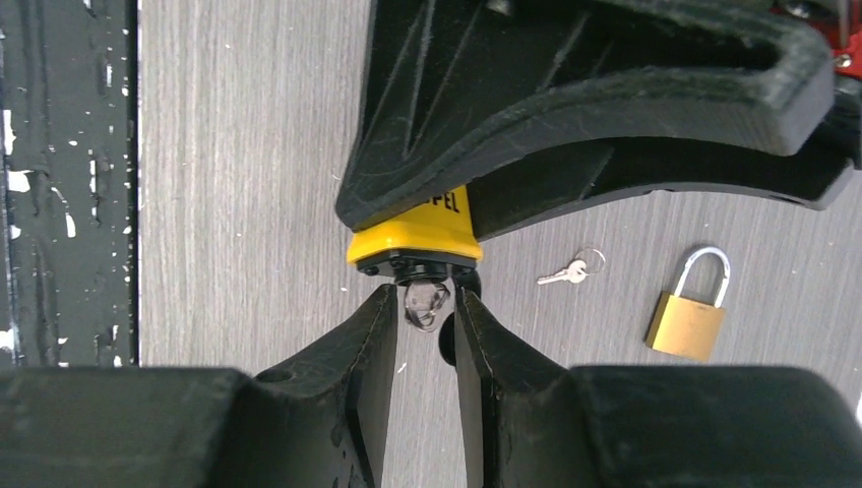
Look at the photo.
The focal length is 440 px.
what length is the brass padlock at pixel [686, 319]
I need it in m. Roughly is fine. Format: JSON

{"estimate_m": 0.10}

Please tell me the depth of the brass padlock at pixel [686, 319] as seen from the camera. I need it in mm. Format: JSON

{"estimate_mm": 377}

